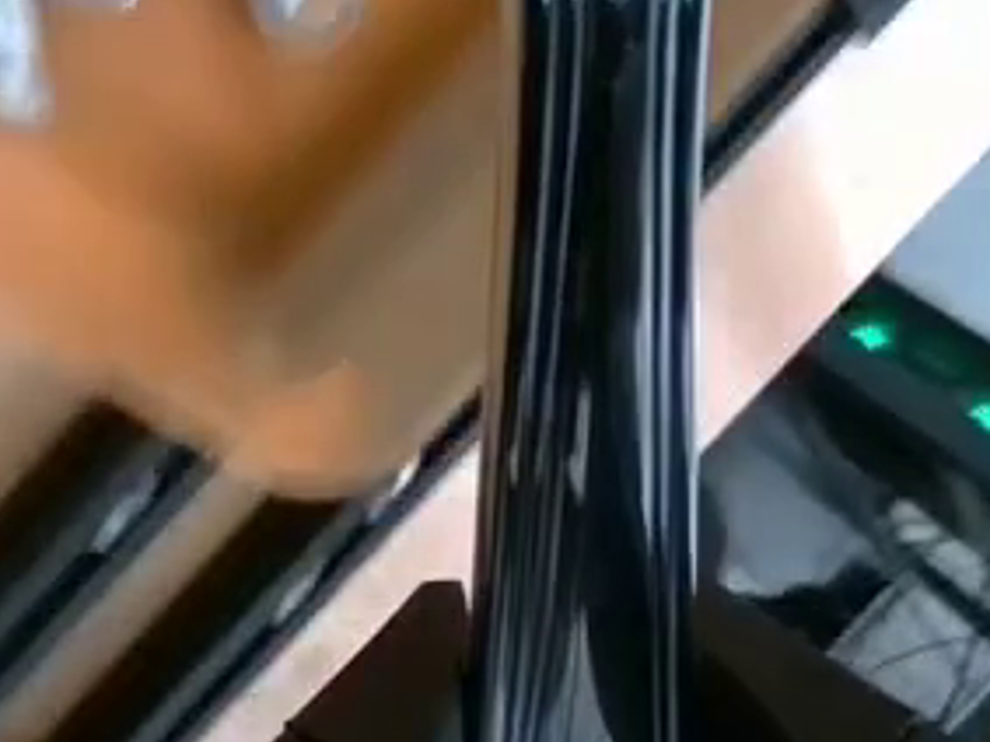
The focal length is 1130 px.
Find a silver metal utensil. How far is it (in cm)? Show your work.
Location: (596, 355)
Edge pixels: (499, 380), (695, 387)
Apparent span = √((695 - 499)² + (387 - 380)²) = 196 px
True span ≈ 1.5 cm
Depth = focal length × true span / apparent span = 1130 × 1.5 / 196 = 8.6 cm
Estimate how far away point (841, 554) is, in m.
2.082
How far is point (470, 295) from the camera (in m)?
0.223
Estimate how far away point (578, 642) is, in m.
0.089
